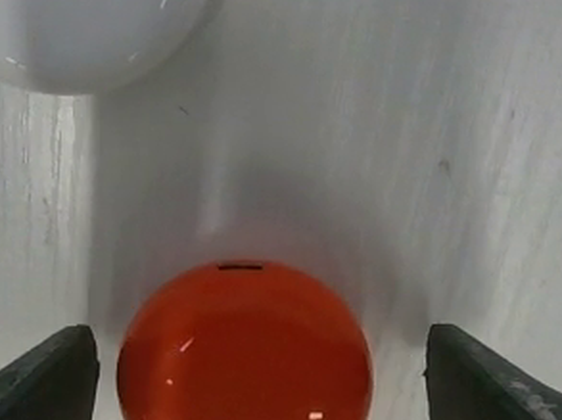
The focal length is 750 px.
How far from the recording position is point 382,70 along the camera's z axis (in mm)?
133

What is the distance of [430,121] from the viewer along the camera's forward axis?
136 millimetres

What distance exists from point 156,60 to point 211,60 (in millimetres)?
13

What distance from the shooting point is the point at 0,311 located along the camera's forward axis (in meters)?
0.152

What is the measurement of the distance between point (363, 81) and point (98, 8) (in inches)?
1.85

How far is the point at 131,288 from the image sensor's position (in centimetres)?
14.9

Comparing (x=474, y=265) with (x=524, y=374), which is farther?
(x=474, y=265)

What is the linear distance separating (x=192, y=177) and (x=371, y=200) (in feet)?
0.111

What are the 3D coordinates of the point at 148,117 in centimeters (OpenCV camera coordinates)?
(-2.4, -1.7, 13.7)

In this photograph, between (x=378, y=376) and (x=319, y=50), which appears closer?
(x=319, y=50)

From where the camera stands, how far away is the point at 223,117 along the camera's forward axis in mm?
136

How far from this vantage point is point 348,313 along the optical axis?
0.140m

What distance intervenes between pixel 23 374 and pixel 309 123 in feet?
0.213

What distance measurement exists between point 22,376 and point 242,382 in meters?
0.039

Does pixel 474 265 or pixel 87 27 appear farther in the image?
pixel 474 265

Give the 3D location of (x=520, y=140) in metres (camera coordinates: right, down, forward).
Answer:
(0.043, -0.012, 0.137)

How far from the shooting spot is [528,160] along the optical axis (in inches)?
5.44

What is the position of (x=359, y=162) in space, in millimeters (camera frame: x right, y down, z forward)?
(14, -9, 139)

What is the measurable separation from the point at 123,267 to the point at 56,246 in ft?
0.045

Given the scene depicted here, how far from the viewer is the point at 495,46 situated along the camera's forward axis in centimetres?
13.1

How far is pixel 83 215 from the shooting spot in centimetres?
14.4
